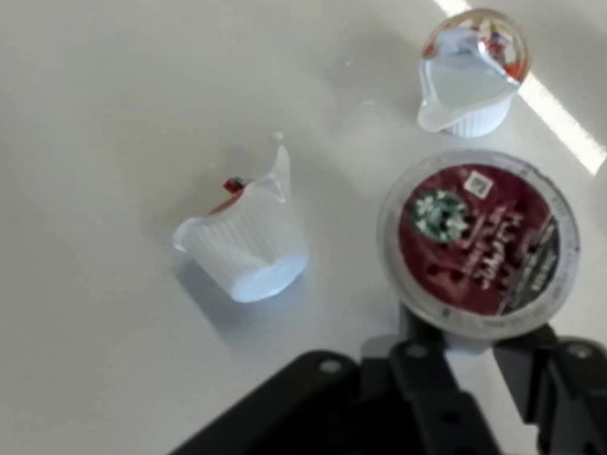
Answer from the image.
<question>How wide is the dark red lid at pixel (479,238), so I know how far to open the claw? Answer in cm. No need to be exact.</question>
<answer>5 centimeters.</answer>
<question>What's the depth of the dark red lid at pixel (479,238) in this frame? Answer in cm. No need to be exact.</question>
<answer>14 centimeters.</answer>
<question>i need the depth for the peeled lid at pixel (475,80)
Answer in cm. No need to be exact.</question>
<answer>18 centimeters.</answer>
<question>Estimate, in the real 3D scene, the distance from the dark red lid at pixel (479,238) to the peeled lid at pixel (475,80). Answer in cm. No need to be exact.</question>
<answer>6 centimeters.</answer>
